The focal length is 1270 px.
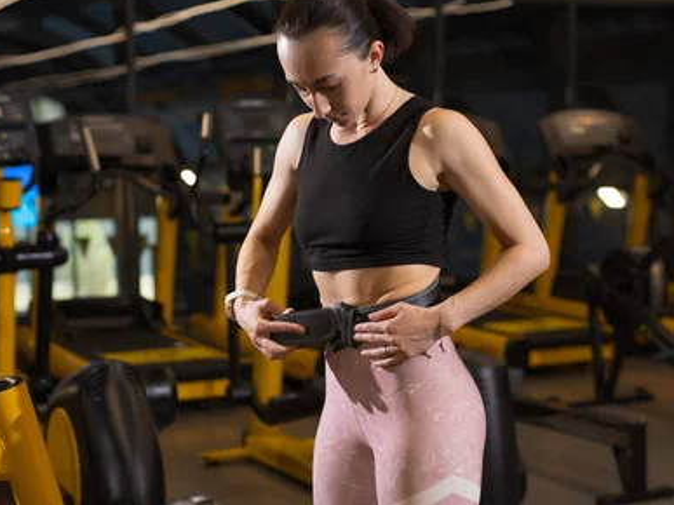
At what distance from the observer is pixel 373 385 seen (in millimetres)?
2056

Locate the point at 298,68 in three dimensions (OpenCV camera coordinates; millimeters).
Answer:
(-59, -282, 1956)

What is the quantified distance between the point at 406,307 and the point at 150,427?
79.2 inches

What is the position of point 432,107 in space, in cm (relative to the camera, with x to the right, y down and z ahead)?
(16, -24, 206)

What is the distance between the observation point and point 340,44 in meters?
1.94

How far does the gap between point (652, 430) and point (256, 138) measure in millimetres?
2308

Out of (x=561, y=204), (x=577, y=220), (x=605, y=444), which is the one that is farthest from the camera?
(x=577, y=220)

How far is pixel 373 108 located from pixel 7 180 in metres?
3.50

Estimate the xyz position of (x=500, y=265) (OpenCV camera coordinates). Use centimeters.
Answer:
(26, 2, 200)

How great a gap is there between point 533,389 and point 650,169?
149 centimetres

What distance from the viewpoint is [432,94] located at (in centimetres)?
855

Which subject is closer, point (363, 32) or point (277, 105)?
point (363, 32)

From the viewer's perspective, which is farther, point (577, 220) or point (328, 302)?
point (577, 220)

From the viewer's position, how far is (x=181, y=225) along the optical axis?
27.0 feet

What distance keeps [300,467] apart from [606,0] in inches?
197

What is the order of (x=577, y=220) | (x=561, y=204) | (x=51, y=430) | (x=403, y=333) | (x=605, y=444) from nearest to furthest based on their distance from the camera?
1. (x=403, y=333)
2. (x=51, y=430)
3. (x=605, y=444)
4. (x=561, y=204)
5. (x=577, y=220)

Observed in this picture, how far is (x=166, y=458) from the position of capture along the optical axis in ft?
18.4

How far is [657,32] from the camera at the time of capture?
9.30m

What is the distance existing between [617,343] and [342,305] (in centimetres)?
445

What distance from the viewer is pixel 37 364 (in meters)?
5.50

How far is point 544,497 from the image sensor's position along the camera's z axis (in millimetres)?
4910

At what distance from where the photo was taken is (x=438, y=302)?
6.75 feet

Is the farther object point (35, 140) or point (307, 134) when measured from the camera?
point (35, 140)
